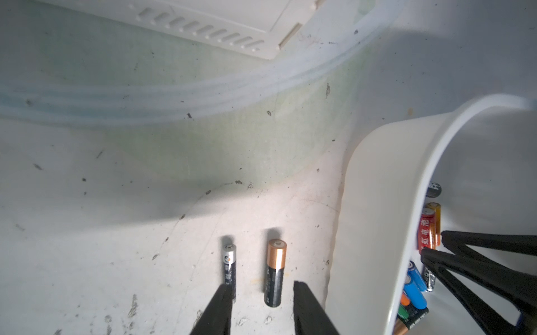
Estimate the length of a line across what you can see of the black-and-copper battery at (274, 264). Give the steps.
True size ≈ 5.1 cm
Opposite edges: (271, 306), (277, 239)
Size in the image = √((277 - 271)² + (306 - 239)²) = 67 px
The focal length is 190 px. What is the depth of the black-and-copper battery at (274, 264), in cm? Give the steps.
Depth = focal length × true size / size in the image = 190 × 5.1 / 67 = 14.5 cm
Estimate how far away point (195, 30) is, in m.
0.092
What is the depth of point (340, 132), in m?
0.144
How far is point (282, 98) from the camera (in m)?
0.126
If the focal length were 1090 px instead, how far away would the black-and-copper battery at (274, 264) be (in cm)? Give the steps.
Depth = focal length × true size / size in the image = 1090 × 5.1 / 67 = 83.0 cm
